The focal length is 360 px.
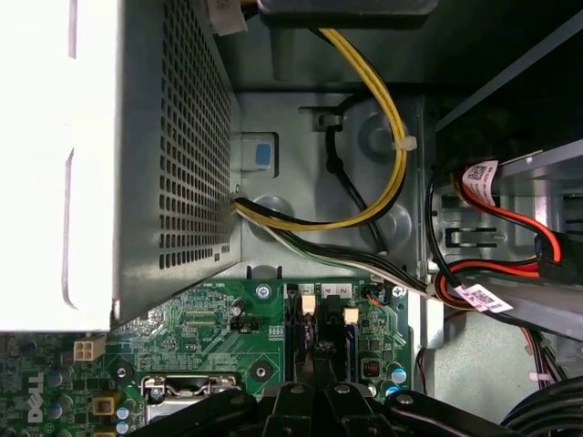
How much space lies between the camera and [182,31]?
0.302ft

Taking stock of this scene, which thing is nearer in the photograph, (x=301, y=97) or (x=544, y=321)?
(x=544, y=321)

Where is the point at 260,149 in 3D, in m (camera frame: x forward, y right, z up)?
(0.210, -0.017, 0.043)

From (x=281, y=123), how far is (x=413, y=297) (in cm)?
12.6

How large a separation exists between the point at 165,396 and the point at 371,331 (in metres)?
0.115

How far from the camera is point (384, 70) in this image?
18.1cm

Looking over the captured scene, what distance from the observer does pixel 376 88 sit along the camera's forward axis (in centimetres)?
12.9

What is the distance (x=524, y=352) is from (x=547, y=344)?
0.060m

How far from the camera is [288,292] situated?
0.193 m

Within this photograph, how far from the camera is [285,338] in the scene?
0.194m

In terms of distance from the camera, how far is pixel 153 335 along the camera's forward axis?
7.68 inches

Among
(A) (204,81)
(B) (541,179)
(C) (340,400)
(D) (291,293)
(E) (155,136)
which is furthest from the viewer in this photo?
(D) (291,293)

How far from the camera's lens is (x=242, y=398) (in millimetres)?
96

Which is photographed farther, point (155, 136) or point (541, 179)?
point (541, 179)

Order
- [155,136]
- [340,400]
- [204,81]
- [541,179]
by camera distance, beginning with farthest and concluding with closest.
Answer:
[541,179]
[204,81]
[340,400]
[155,136]

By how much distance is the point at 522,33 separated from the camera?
0.142m

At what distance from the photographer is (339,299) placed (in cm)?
19.1

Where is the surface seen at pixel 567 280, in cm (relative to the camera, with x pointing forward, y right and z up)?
(12.0, 9.3, -1.9)

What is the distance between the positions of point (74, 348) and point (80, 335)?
0.034 ft

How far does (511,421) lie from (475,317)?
2.77 inches

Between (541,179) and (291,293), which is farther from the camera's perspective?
(291,293)

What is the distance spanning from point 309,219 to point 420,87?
0.317ft

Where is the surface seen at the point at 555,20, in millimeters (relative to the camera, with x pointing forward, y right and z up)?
(133, 99, 76)
